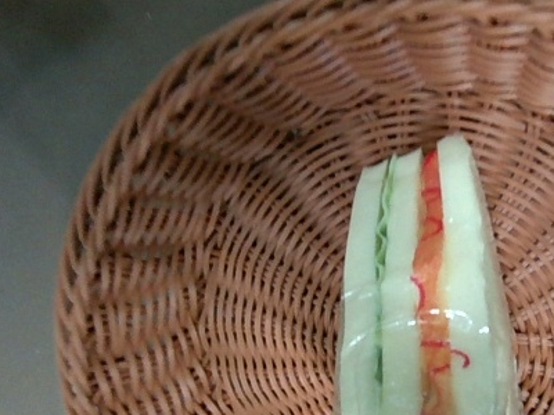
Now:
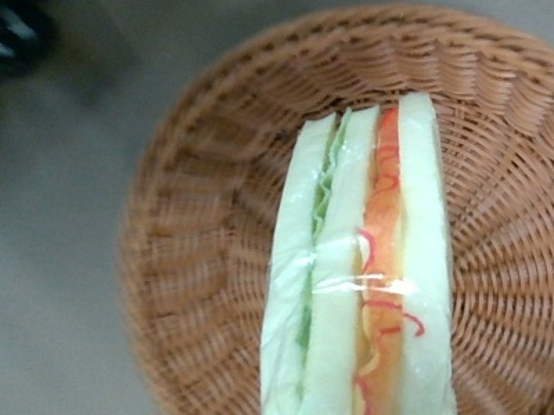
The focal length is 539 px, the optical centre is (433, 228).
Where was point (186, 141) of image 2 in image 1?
[166, 133]
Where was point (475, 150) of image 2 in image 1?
[550, 178]
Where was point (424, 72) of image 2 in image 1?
[500, 72]
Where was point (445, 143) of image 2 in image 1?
[512, 167]
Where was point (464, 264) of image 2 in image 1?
[521, 323]
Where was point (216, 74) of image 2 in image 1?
[222, 44]
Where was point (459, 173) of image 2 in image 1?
[526, 206]
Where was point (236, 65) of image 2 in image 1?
[250, 36]
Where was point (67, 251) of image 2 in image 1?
out of view
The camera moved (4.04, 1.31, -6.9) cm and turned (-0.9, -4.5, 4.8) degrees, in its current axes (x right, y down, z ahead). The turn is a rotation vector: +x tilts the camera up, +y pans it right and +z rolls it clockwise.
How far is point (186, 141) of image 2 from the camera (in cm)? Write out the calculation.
In image 1: (166, 133)
Lens distortion: small
Corrected for the turn = (166, 133) rotated by (0.9, 4.5, -4.8) degrees = (209, 148)
Disparity in x = 209 - 186 = 23 px
Pixels from centre = 209 - 433 = -224 px
Depth = (focal length × move right - pixels from centre × move ahead) / disparity = (539 × 4.04 - (-224) × (-6.9)) / 23 = (2177.56 - 1545.6) / 23 = 631.96 / 23 = 27.5 cm
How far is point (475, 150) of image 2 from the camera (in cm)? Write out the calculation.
In image 1: (550, 178)
Lens distortion: small
Corrected for the turn = (550, 178) rotated by (0.9, 4.5, -4.8) degrees = (590, 157)
Disparity in x = 590 - 475 = 115 px
Pixels from centre = 590 - 433 = 157 px
Depth = (focal length × move right - pixels from centre × move ahead) / disparity = (539 × 4.04 - 157 × (-6.9)) / 115 = (2177.56 - (-1083.3)) / 115 = 3260.86 / 115 = 28.4 cm
